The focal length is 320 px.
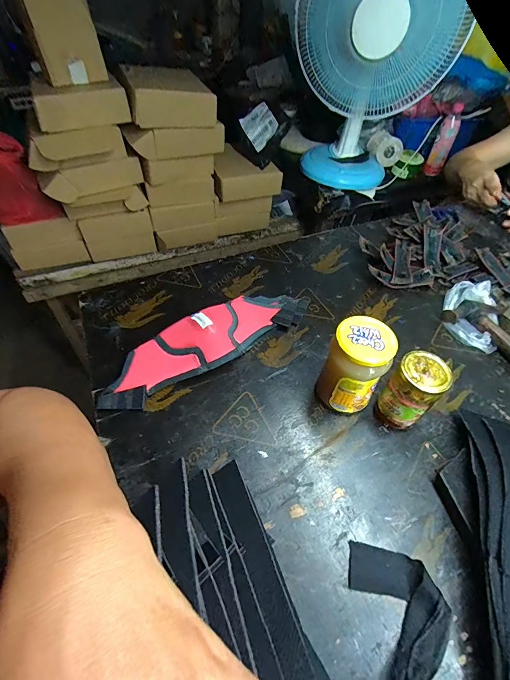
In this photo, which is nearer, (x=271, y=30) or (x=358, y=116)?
(x=358, y=116)

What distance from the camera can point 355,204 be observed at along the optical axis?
1.079 m

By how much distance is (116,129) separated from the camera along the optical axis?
78.6cm

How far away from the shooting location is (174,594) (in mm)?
142

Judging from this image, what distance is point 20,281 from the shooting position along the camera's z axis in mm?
985

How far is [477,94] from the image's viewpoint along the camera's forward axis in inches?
40.69

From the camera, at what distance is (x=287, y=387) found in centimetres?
49.6

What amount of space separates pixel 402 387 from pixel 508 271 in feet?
1.447

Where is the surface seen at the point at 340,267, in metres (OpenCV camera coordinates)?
(0.179, -0.152, 0.677)

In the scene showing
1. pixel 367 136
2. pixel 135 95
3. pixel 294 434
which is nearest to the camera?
pixel 294 434

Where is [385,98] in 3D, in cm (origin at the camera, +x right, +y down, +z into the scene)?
(36.3, -67.3, 90.1)

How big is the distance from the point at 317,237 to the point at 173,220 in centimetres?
53.0

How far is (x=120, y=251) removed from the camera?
41.18 inches

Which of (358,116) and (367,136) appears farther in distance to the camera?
(367,136)

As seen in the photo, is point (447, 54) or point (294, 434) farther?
point (447, 54)

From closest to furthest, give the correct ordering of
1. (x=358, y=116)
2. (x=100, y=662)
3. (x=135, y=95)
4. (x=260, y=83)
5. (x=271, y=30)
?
(x=100, y=662) → (x=135, y=95) → (x=358, y=116) → (x=260, y=83) → (x=271, y=30)

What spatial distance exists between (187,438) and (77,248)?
2.772ft

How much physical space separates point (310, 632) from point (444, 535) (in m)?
0.184

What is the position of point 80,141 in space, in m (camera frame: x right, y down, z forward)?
(-0.415, -0.471, 0.769)

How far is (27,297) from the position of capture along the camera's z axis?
3.390 feet

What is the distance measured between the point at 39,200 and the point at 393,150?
3.589 feet

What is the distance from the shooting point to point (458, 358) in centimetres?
53.6

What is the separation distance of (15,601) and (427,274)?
69.8cm
